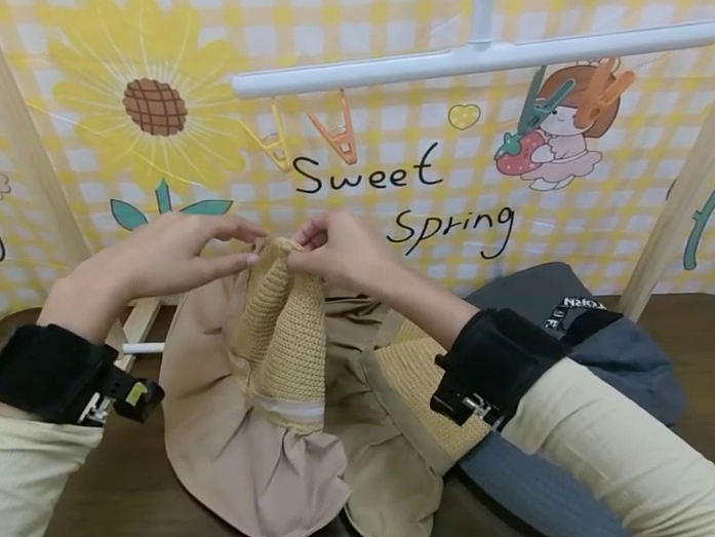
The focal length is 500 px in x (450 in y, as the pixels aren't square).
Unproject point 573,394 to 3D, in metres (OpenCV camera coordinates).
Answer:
(0.119, 0.078, 0.278)

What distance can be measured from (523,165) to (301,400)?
37.9 cm

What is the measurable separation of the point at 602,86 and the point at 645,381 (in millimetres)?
313

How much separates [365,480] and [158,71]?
0.437 meters

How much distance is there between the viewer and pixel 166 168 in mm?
502

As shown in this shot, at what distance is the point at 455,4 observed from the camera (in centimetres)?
43.7

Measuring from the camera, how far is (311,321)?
0.396 metres

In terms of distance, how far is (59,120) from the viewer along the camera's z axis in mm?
474

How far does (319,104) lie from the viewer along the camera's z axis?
465mm

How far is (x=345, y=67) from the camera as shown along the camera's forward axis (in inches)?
14.67

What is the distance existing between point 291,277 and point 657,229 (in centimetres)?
37.2

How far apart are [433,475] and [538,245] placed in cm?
35.2

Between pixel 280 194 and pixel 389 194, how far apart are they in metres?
0.120

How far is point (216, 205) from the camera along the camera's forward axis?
54.3cm

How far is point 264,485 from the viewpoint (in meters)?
0.400

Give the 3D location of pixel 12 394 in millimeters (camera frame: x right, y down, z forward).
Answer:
(-183, 74, 255)

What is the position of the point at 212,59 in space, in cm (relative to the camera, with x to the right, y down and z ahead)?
(-12.5, -19.8, 43.2)

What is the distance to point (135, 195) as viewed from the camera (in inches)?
20.71
